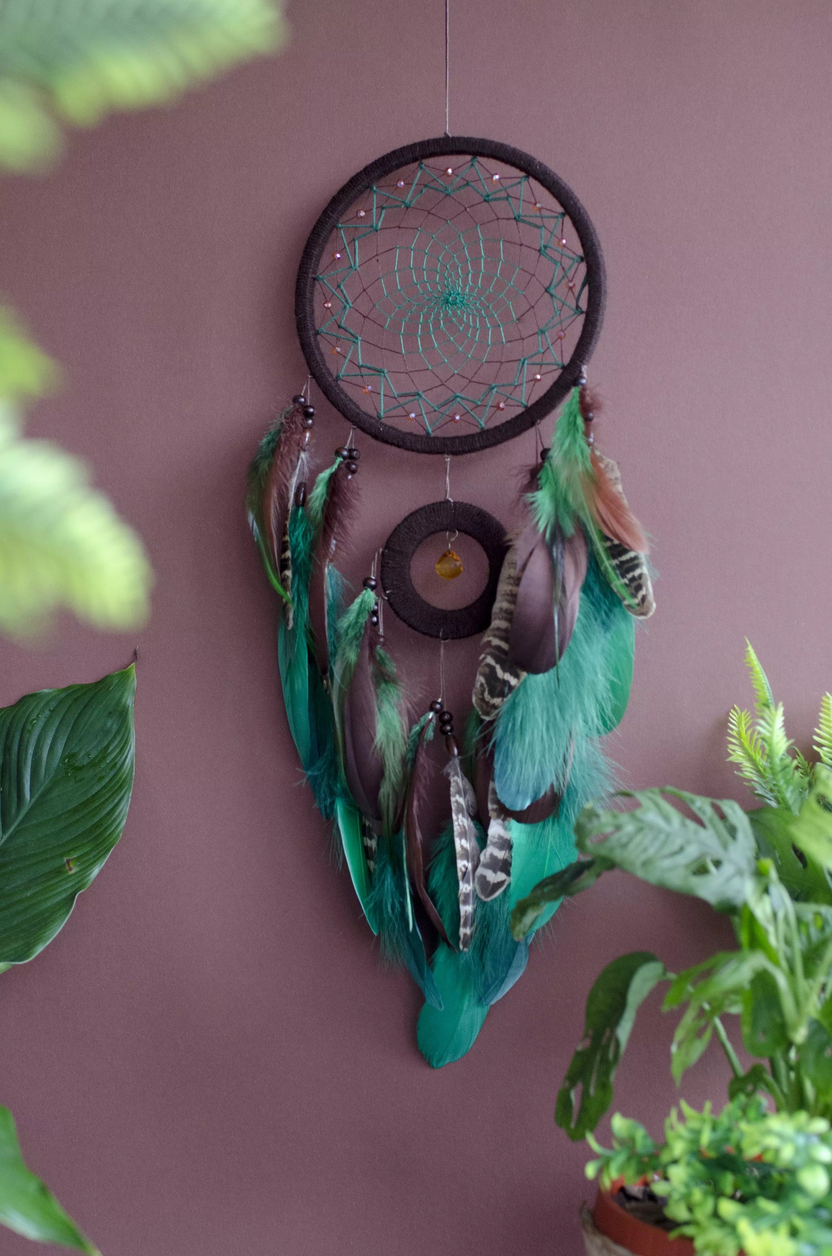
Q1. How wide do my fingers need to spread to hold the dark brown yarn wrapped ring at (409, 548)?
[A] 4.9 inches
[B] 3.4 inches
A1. B

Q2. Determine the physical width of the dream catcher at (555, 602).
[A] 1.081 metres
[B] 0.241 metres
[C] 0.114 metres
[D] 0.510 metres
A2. B

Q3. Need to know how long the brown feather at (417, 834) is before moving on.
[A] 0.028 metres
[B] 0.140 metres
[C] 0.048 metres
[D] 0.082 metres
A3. B

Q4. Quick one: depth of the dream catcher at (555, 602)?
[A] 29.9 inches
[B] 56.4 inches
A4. A

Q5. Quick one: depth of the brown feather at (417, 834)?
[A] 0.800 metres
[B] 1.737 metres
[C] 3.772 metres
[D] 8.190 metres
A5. A

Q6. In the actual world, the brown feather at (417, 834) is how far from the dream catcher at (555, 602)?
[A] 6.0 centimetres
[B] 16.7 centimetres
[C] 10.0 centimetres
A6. B

